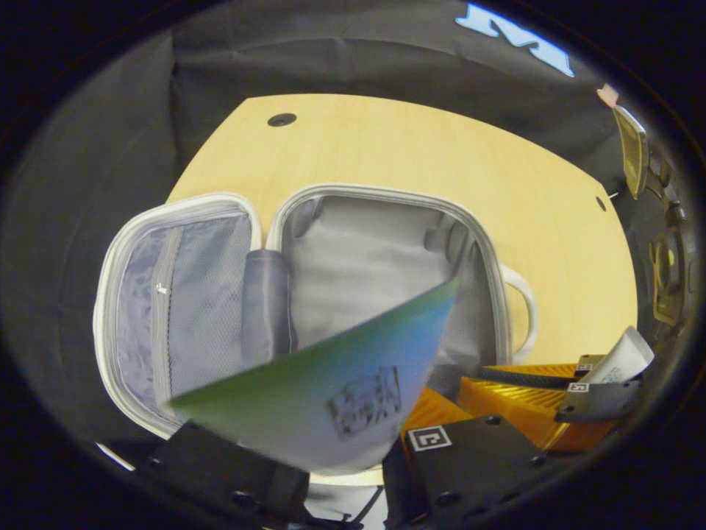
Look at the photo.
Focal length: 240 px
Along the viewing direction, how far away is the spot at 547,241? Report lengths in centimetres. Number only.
33.8

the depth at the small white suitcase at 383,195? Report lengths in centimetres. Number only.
23.9

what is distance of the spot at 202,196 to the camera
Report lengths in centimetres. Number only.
21.6

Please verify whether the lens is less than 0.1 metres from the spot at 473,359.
no

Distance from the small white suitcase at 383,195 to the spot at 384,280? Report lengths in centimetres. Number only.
11.3

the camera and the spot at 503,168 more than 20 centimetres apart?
yes

